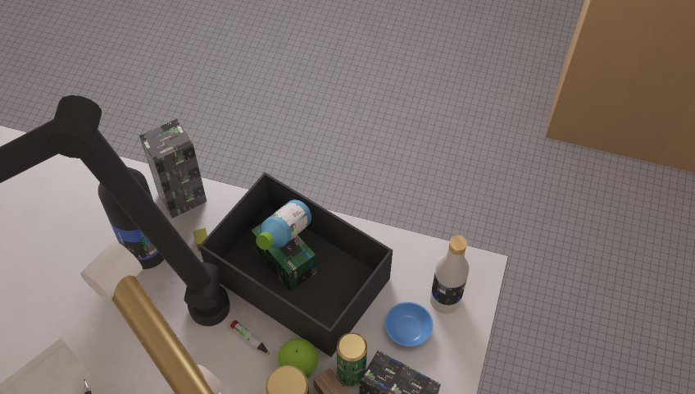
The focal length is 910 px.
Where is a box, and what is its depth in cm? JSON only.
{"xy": [174, 167], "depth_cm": 173.7}
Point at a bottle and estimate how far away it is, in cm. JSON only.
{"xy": [283, 225], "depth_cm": 167.7}
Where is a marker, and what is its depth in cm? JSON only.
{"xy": [248, 336], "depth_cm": 171.8}
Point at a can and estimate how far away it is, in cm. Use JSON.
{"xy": [351, 359], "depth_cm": 157.3}
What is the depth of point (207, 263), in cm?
167.1
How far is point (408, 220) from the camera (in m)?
2.721
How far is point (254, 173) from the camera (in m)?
2.804
